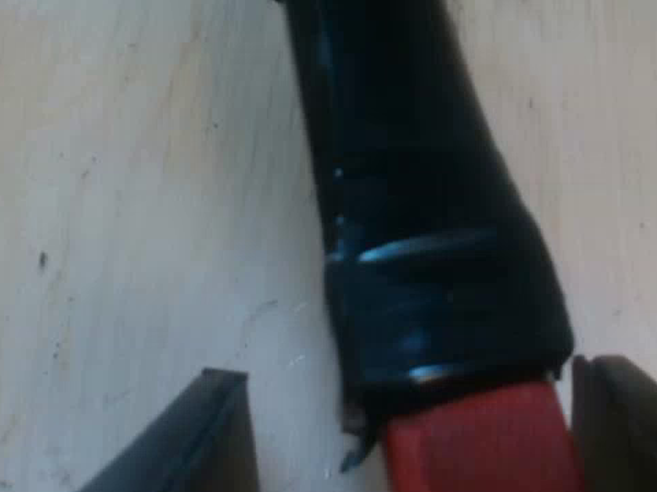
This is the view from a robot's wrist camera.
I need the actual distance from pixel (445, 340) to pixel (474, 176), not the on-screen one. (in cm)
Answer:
Best guess: 2.1 cm.
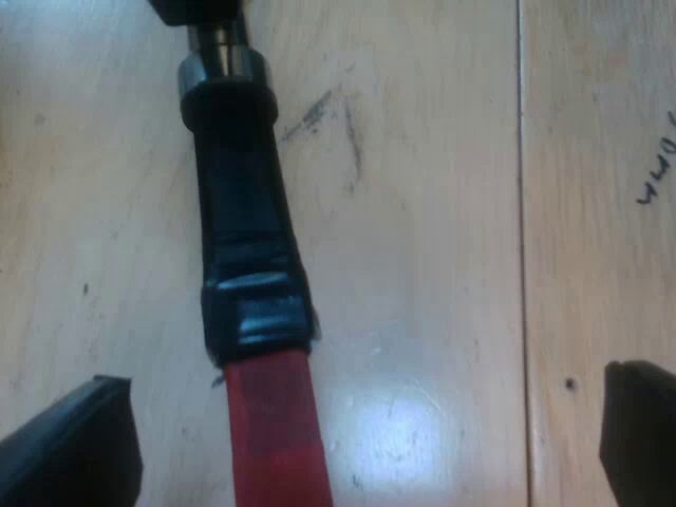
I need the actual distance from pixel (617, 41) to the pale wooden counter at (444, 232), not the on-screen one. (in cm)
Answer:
Best guess: 12.7 cm.
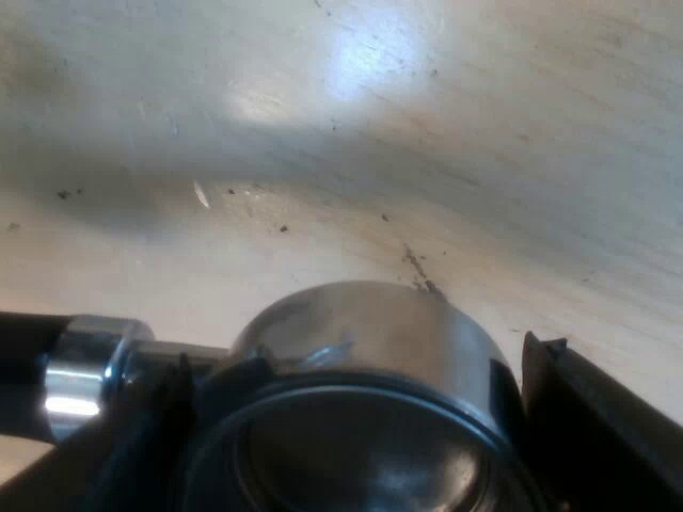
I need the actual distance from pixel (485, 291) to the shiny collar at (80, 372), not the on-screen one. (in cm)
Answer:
Best guess: 13.6 cm.
